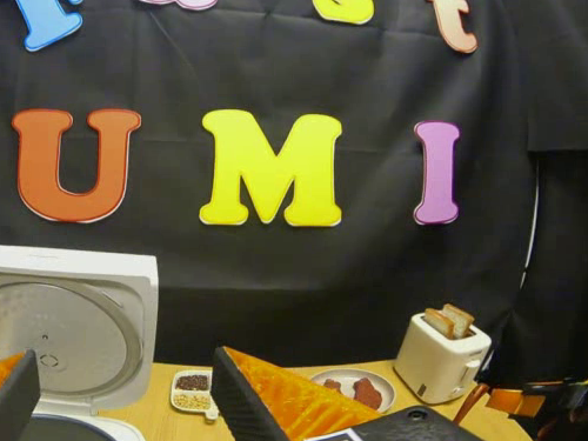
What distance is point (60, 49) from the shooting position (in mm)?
687

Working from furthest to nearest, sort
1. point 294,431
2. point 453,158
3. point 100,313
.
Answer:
point 453,158, point 100,313, point 294,431

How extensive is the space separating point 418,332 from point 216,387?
2.306ft

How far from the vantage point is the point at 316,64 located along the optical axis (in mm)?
873

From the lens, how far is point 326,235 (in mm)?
930

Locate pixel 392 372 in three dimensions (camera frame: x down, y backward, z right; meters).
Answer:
(0.389, -0.805, 0.263)

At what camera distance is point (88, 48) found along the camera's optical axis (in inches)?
27.92

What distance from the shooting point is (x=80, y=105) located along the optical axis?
0.724 meters

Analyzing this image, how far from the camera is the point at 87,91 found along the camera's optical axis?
0.726 m

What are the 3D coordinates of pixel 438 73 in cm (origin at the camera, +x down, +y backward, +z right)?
(-42.5, -92.5, 44.0)

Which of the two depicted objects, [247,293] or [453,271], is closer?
[247,293]

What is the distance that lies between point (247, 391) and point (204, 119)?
0.796 meters

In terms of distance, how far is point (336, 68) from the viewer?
0.889m

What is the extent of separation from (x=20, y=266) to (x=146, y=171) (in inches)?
22.62

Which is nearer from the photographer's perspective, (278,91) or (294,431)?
(294,431)

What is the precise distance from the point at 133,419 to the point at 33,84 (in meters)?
0.867

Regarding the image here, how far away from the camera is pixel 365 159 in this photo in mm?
932

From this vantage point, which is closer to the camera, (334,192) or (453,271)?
(334,192)

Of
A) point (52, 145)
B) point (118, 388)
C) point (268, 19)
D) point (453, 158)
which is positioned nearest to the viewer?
point (118, 388)

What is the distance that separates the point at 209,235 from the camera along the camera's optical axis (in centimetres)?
84.7

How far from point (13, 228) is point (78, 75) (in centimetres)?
45.7

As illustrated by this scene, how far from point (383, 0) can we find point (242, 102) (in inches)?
22.35

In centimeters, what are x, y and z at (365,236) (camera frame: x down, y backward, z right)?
(4.7, -94.3, 18.3)
